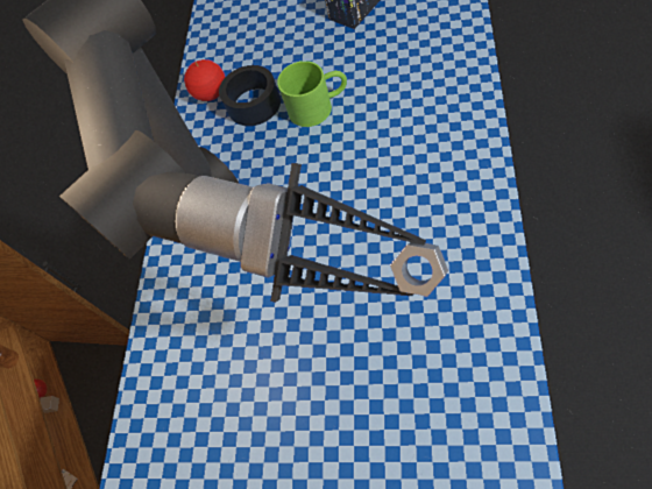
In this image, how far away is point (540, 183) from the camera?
1.669 m

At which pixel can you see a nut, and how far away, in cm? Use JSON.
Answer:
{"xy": [415, 284], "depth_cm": 45.0}

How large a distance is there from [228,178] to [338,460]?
0.415 meters

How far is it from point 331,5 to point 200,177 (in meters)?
0.711

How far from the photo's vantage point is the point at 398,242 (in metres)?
0.861

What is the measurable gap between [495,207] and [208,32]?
2.286 feet

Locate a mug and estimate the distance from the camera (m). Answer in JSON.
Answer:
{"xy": [304, 82], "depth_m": 1.009}

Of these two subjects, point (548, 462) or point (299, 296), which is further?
point (299, 296)

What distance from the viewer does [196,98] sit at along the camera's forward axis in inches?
41.29

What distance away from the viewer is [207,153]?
0.812m

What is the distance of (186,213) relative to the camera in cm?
48.2

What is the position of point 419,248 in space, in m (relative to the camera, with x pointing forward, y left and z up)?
(0.441, -0.073, -0.003)

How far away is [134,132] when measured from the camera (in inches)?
20.70

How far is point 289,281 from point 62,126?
1.966 m

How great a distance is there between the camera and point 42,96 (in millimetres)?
2244

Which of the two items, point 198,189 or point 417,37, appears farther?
point 417,37

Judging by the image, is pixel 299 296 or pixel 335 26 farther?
pixel 335 26

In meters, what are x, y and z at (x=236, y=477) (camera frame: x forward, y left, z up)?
(0.740, 0.117, -0.307)

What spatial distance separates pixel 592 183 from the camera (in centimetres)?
163.9
